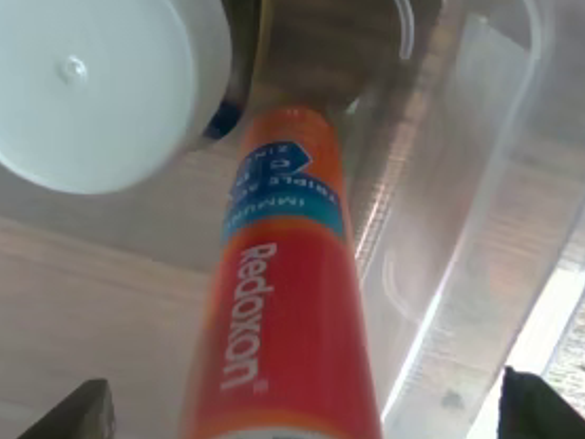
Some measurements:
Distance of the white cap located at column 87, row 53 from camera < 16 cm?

yes

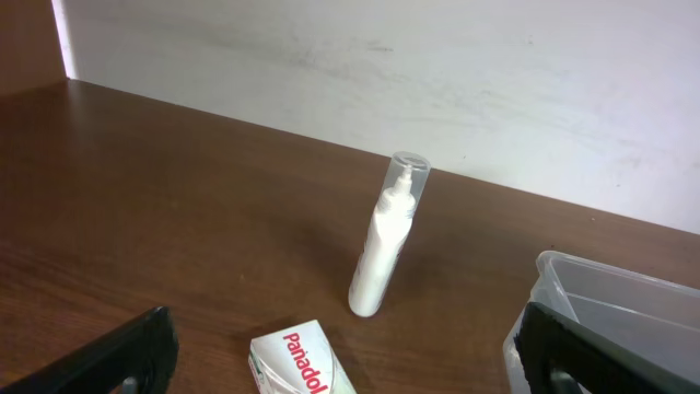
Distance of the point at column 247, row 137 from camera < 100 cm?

yes

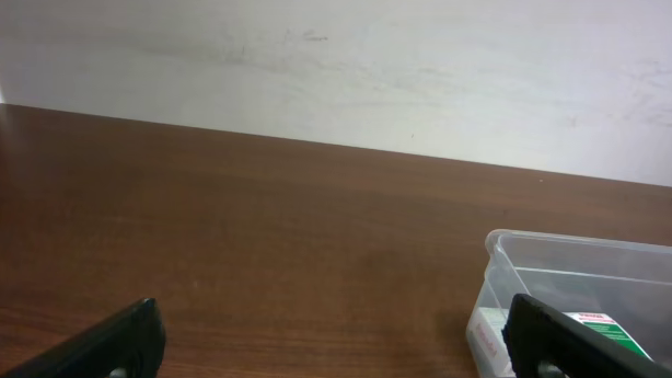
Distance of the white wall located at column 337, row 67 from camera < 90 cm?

yes

